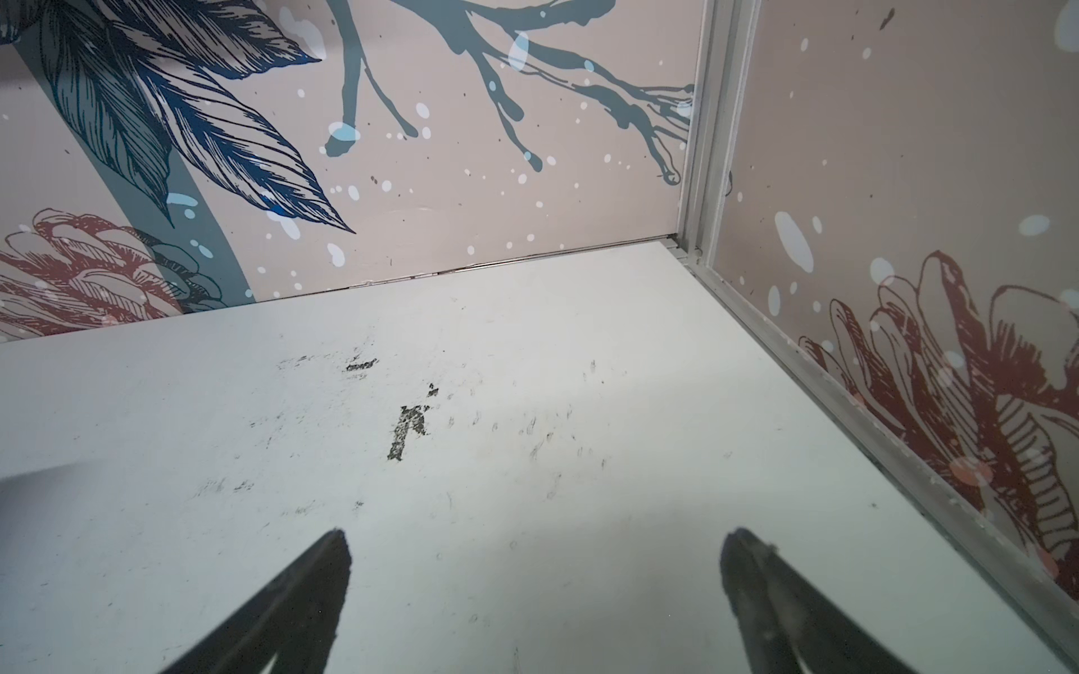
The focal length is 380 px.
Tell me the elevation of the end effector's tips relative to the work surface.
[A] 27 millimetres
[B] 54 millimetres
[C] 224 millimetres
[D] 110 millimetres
[D]
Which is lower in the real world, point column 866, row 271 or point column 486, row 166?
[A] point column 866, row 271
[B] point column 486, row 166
[A]
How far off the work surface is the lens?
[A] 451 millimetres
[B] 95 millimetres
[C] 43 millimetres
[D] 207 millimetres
[D]
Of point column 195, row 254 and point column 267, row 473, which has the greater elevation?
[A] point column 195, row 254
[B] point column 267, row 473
[A]
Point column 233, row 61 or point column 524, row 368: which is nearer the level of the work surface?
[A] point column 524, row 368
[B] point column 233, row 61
[A]
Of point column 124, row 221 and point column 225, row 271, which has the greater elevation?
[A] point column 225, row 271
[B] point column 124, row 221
[B]
